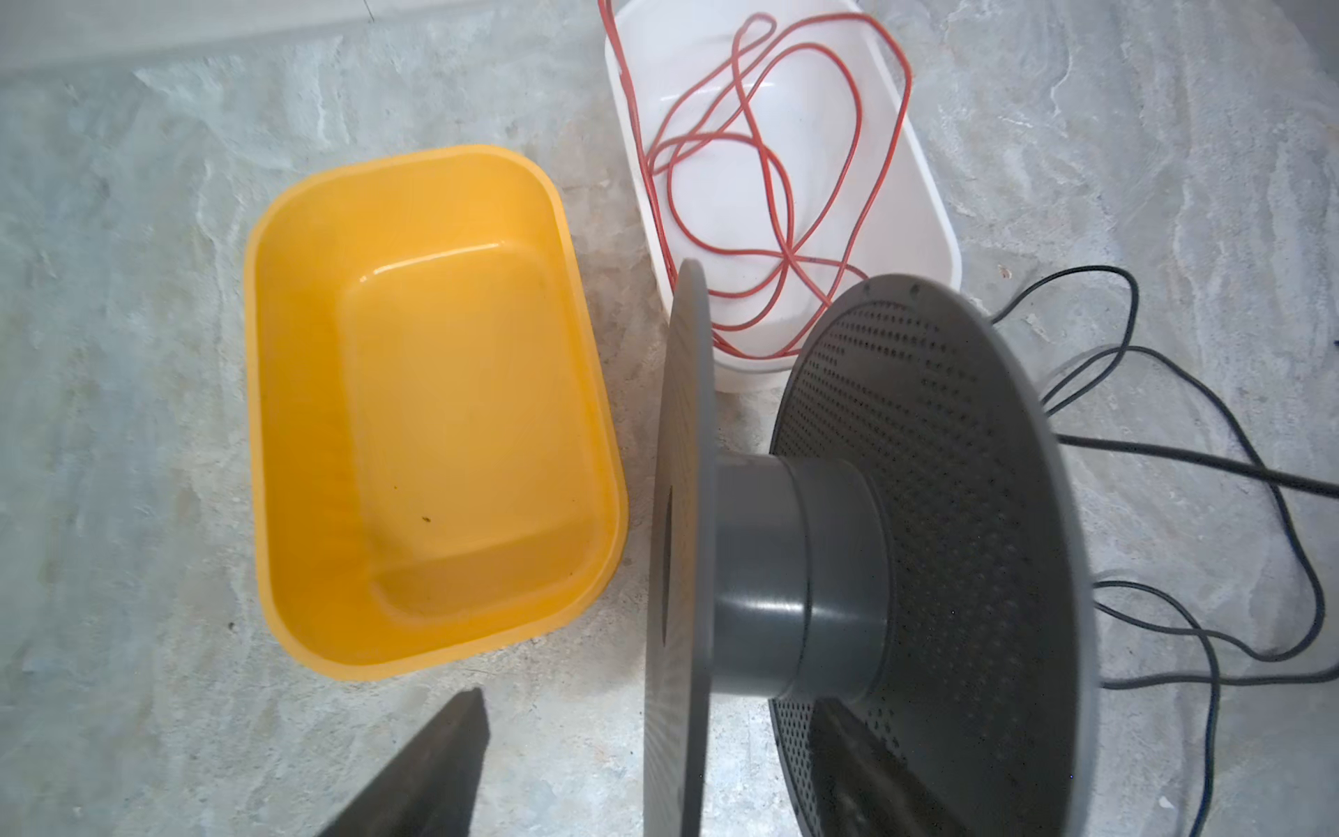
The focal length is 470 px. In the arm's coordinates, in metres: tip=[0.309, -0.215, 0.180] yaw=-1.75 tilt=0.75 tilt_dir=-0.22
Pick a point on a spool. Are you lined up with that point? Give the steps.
Spool: pixel (797, 579)
Spot straight below the gripper: (630, 638)
Offset right in the image ≈ 0.045 m
Offset up in the image ≈ 0.024 m
Image right, in the arm's axes = (cos(yaw), sin(yaw)) = (cos(-1.75), sin(-1.75)) = (-0.178, -0.984)
Image up, in the arm's axes = (-sin(yaw), cos(yaw)) = (0.984, -0.178)
Move = offset right × image right + offset up × image up = 0.045 × (-0.178, -0.984) + 0.024 × (0.984, -0.178) = (0.016, -0.049) m
Target = tip + move = (0.309, -0.215) + (0.016, -0.049) = (0.325, -0.264) m
Length of the move = √(0.016² + (-0.049)²) = 0.052 m
Lined up (within 0.02 m)? 0.052 ≥ 0.02, so no
